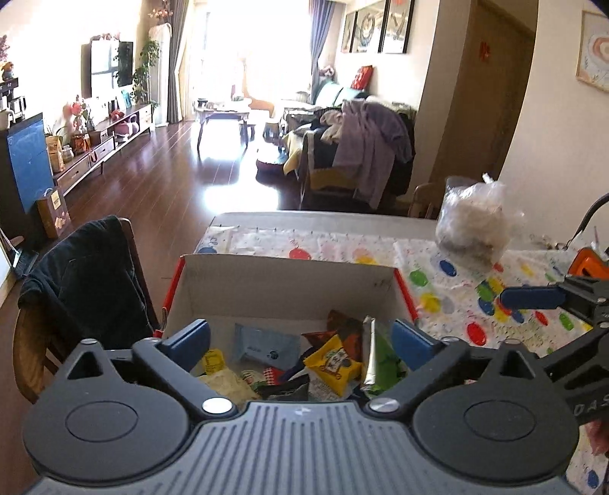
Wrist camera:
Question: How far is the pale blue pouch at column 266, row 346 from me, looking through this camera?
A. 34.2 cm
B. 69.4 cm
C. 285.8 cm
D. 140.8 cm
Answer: A.

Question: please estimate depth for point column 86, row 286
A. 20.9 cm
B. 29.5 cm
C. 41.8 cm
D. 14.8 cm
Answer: C.

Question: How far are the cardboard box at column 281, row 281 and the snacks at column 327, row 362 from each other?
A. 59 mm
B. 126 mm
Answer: B.

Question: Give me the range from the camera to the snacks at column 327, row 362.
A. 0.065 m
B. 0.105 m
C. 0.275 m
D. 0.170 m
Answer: C.

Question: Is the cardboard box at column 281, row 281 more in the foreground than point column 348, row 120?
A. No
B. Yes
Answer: B.

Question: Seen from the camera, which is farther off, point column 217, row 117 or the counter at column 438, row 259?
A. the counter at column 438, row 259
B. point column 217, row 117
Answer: B.

